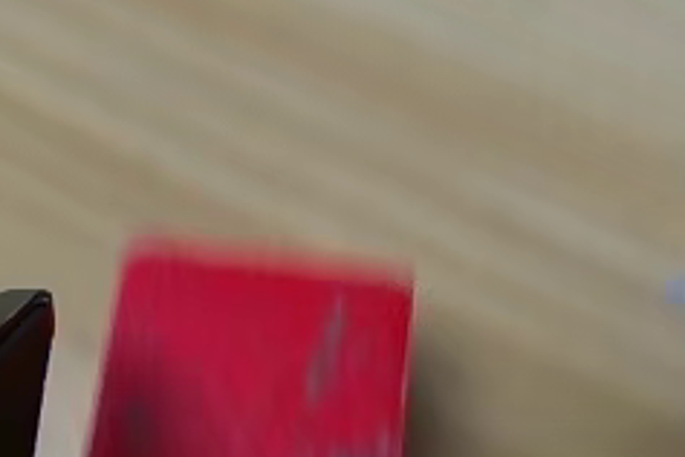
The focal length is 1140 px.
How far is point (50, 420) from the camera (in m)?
0.181
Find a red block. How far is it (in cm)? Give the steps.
Pixel: (250, 409)
Opposite edges: (99, 393), (402, 436)
Apparent size = √((402 − 99)² + (436 − 393)²) = 306 px
Real size ≈ 3.8 cm
Distance = focal length × real size / apparent size = 1140 × 3.8 / 306 = 14.2 cm
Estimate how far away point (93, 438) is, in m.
0.139
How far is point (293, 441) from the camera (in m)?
0.139
